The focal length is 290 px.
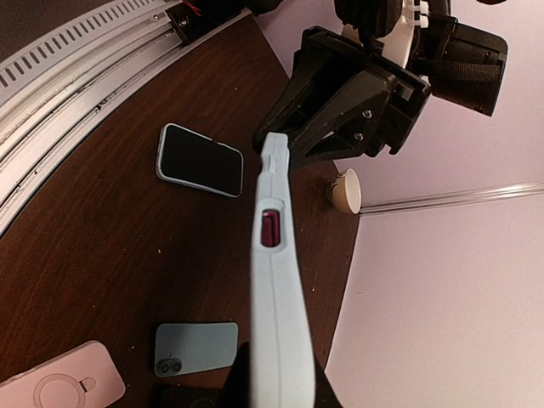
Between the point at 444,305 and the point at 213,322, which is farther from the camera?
the point at 444,305

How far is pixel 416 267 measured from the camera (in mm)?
748

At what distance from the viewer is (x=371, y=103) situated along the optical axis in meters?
0.158

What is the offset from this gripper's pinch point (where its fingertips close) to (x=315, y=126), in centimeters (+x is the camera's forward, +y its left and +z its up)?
(6.2, -2.0, 9.6)

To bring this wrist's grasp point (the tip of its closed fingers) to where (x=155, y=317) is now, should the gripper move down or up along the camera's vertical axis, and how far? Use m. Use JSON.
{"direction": "down", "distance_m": 0.084}

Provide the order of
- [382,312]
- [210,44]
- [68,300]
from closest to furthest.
[68,300] → [210,44] → [382,312]

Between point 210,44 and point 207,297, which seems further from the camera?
point 210,44

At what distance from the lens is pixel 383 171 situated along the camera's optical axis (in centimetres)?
85.1

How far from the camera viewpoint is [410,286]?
720 millimetres

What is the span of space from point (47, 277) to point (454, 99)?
39.9cm

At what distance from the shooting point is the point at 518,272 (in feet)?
1.853

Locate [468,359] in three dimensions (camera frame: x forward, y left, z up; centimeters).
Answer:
(50.4, -45.4, -37.1)

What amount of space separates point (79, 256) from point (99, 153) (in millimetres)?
113

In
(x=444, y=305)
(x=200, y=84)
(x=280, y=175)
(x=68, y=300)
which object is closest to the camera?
(x=280, y=175)

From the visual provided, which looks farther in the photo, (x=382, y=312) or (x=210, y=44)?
(x=382, y=312)

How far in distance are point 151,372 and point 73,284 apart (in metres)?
0.144

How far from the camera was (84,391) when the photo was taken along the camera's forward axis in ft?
0.666

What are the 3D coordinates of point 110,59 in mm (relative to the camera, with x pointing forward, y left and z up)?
(283, 203, 173)

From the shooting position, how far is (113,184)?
0.286m

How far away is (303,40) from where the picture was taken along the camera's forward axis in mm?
182

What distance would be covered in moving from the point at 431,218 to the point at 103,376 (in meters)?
0.919

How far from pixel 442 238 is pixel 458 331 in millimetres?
294

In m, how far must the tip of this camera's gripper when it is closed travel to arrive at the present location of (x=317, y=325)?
0.595

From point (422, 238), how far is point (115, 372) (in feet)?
2.766

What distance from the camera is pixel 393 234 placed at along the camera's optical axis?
867 millimetres

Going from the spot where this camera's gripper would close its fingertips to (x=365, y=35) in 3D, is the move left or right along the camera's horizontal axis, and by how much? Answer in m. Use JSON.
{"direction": "right", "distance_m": 0.052}

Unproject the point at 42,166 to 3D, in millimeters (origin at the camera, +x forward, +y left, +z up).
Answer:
(218, 230, 35)
